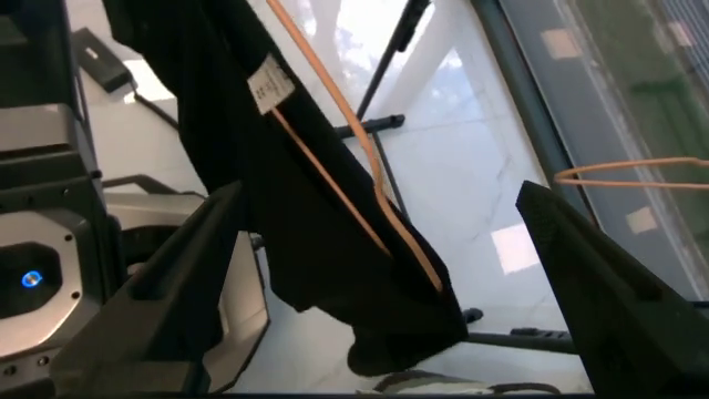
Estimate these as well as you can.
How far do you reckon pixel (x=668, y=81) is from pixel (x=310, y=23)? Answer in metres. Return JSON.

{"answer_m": 1.177}

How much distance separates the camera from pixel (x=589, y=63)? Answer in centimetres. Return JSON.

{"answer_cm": 121.8}

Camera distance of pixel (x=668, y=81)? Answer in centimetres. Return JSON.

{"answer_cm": 101.9}

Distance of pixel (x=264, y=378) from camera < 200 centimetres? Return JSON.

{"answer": true}

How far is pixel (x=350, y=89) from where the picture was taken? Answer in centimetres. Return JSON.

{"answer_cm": 132.2}

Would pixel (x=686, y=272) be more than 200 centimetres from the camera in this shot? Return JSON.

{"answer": false}

